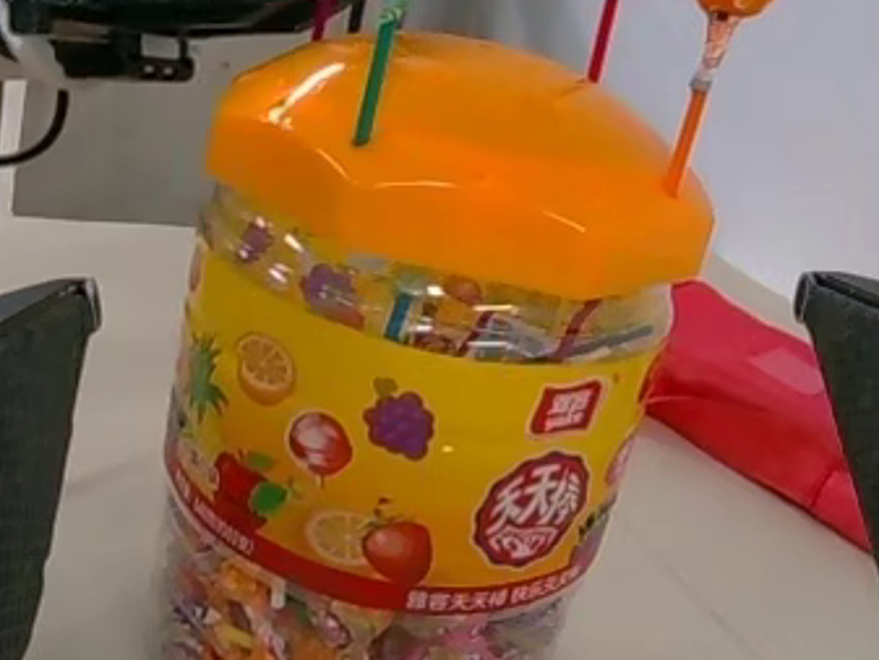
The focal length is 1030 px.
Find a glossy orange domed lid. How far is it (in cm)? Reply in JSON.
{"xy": [504, 173], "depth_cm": 25.0}
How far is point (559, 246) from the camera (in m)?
0.250
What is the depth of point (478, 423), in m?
0.256
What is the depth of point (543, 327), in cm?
25.9
